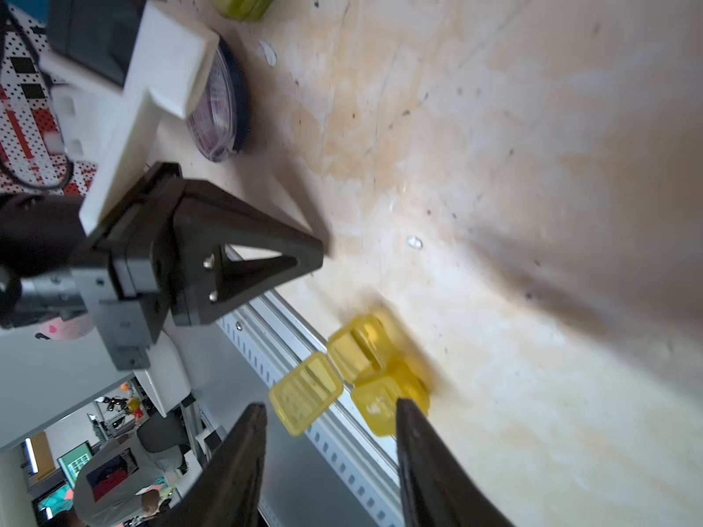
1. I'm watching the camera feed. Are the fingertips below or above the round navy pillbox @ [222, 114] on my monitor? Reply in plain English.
In the shot, the fingertips are below the round navy pillbox @ [222, 114].
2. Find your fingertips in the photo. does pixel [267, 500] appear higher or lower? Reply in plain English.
In the photo, pixel [267, 500] appears lower than the fingertips.
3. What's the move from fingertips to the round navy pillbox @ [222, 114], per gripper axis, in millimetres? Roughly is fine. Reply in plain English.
To touch the round navy pillbox @ [222, 114], the robot must shift its gripper 67 mm to the left, 81 mm up and 140 mm forward.
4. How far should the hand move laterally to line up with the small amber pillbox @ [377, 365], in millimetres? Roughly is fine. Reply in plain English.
With respect to the gripper tips, the lateral displacement of the small amber pillbox @ [377, 365] is 27 mm to the right.
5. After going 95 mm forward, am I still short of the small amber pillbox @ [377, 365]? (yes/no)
no
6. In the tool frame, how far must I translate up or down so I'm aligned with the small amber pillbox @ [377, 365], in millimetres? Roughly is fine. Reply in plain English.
The up/down offset of the small amber pillbox @ [377, 365] from the tool axis, in the gripper's own frame, is 34 mm down.
